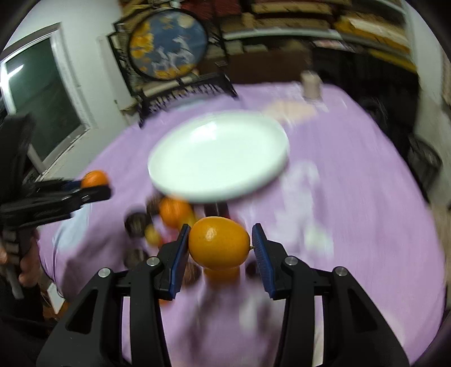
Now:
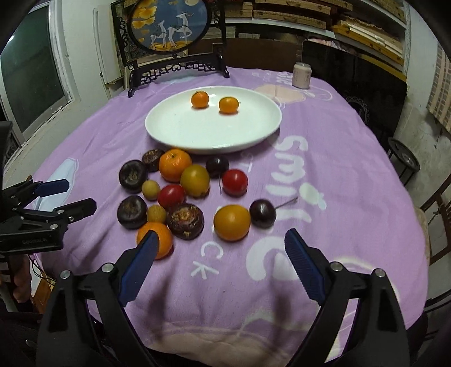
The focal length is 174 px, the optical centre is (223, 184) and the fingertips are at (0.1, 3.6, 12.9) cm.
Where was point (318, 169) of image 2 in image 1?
[329, 201]
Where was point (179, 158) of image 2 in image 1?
[179, 208]
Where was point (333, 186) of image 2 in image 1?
[345, 220]
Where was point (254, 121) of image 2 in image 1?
[258, 153]
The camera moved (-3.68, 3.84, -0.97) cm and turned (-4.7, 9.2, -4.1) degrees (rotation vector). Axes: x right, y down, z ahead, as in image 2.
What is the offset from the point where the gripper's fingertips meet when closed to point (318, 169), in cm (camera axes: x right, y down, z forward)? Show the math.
In image 1: (329, 201)
Lens distortion: large, but it mostly cancels out here
Without the rotation = (329, 201) rotated by (4.7, -9.2, 4.1) degrees = (293, 192)
Parallax in x = 293 - 318 = -25 px
Pixels from centre = 293 - 223 = 70 px
Depth = (focal length * move right - pixels from centre * move ahead) / parallax = (174 * (-3.68) - 70 * (-0.97)) / (-25) = (-640.32 - (-67.9)) / (-25) = -572.42 / (-25) = 22.9 cm
Right of the camera ~ 14.2 cm
Down from the camera ~ -2.2 cm
From the fingertips = (right, down, depth) - fingertips = (14.2, -2.2, 22.9) - (0.1, 3.6, 12.9) = (14.1, -5.8, 10.0) cm
If I closed now, would that point be between the fingertips? no
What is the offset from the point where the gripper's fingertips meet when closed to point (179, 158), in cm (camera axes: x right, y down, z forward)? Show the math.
In image 1: (179, 208)
Lens distortion: small
Without the rotation = (179, 208) rotated by (4.7, -9.2, 4.1) degrees = (147, 190)
Parallax in x = 147 - 179 = -32 px
Pixels from centre = 147 - 223 = -76 px
Depth = (focal length * move right - pixels from centre * move ahead) / parallax = (174 * (-3.68) - (-76) * (-0.97)) / (-32) = (-640.32 - 73.72) / (-32) = -714.04 / (-32) = 22.3 cm
Right of the camera ~ -5.9 cm
Down from the camera ~ -3.5 cm
From the fingertips = (right, down, depth) - fingertips = (-5.9, -3.5, 22.3) - (0.1, 3.6, 12.9) = (-6.0, -7.1, 9.4) cm
If I closed now, would that point be between the fingertips? no
